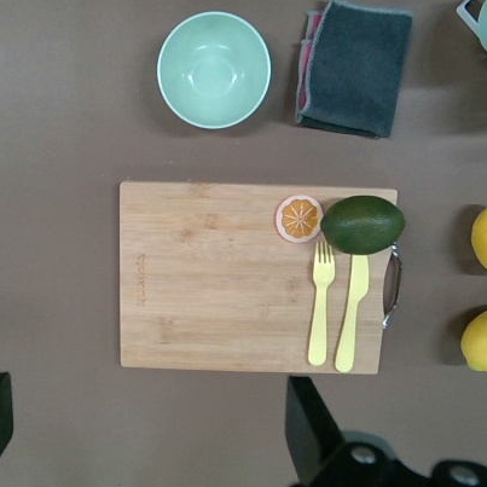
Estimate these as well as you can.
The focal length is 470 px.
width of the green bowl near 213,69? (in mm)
Approximately 122 mm

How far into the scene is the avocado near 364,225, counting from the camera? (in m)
Approximately 0.498 m

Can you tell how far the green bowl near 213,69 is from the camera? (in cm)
Approximately 53.4 cm

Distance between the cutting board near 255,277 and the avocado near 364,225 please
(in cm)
Approximately 14.4 cm

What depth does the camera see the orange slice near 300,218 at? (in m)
Approximately 0.554 m

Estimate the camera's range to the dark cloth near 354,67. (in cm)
Approximately 52.1 cm

